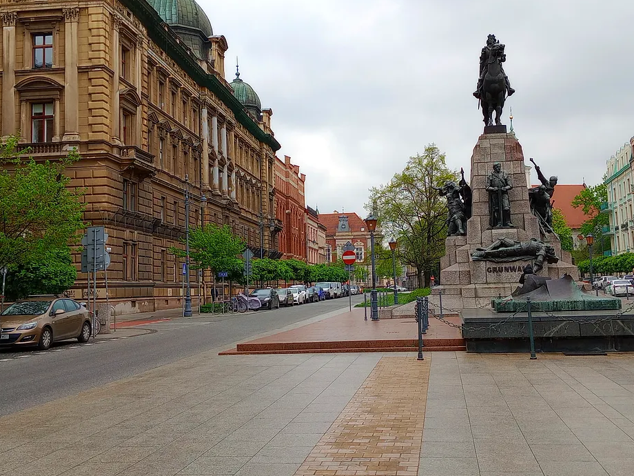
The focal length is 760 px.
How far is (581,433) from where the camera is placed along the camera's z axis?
750 centimetres

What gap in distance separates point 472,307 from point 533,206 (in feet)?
16.1

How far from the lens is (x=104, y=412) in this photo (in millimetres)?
9718

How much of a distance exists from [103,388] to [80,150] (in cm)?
3138

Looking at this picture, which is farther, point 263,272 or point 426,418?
point 263,272

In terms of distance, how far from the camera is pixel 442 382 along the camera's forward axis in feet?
37.7

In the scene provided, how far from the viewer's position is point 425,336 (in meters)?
18.1

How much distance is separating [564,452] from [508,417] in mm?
1773

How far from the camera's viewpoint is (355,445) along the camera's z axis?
729 centimetres

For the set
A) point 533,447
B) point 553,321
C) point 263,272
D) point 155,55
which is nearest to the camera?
point 533,447

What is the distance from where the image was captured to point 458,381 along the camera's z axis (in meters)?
11.6

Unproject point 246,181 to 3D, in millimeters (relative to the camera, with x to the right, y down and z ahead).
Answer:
(-7242, -5790, 78486)

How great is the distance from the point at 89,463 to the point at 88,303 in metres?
32.5

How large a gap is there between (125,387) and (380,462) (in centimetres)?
665

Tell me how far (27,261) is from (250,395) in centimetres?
2282

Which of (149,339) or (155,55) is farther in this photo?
(155,55)

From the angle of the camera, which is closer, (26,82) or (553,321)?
(553,321)

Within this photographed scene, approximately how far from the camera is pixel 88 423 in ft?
29.4

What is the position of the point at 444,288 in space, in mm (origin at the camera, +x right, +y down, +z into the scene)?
(4351, 1725, 26101)

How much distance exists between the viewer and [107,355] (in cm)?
1944

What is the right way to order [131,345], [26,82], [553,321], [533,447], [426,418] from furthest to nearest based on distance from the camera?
[26,82], [131,345], [553,321], [426,418], [533,447]

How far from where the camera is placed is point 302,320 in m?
31.9

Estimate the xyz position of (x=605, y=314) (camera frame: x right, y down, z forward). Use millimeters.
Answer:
(5894, 1553, 15529)
